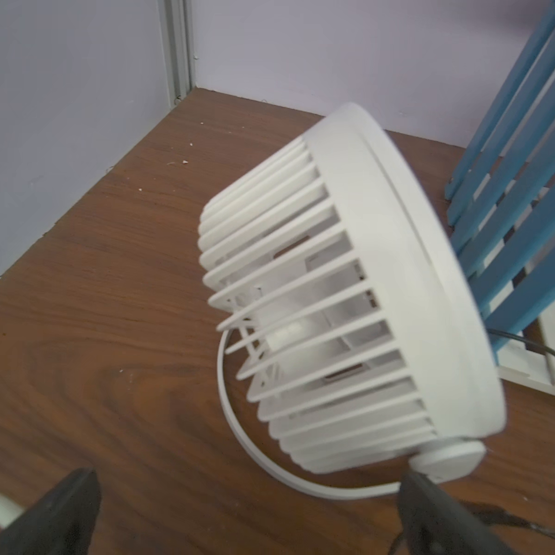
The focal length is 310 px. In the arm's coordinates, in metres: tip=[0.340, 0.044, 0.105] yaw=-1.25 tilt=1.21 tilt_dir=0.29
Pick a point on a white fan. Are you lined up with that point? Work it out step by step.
White fan: pixel (343, 297)
Where the gripper would land if it went straight down: (230, 515)
Gap right in the picture: about 0.029 m
Gap up in the picture: about 0.038 m
Picture right, in the arm's axes = (cos(yaw), sin(yaw)) = (cos(-1.25), sin(-1.25)) = (0.315, -0.949)
Picture up, in the arm's axes = (-sin(yaw), cos(yaw)) = (0.949, 0.315)
Move = gap right * picture right + gap up * picture up = 0.029 * (0.315, -0.949) + 0.038 * (0.949, 0.315) = (0.045, -0.016) m
Target = tip + move = (0.340, 0.044) + (0.045, -0.016) = (0.385, 0.028) m
Length of the move = sqrt(0.045^2 + (-0.016)^2) = 0.048 m
Lined up (within 0.02 m)? 0.048 >= 0.02, so no
